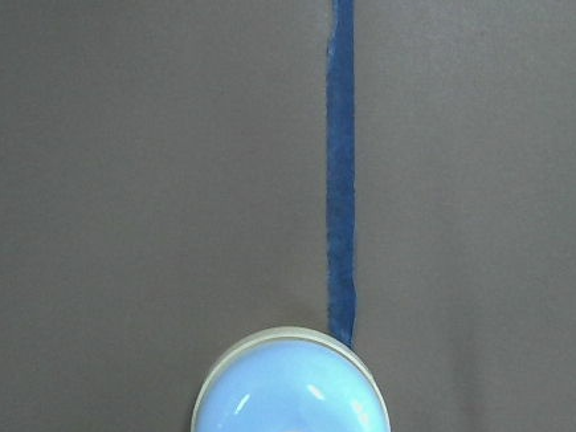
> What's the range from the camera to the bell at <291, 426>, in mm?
177
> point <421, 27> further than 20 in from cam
No.
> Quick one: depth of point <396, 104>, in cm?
21.9
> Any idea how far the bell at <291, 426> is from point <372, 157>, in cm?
9.5
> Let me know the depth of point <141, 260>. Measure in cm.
21.5
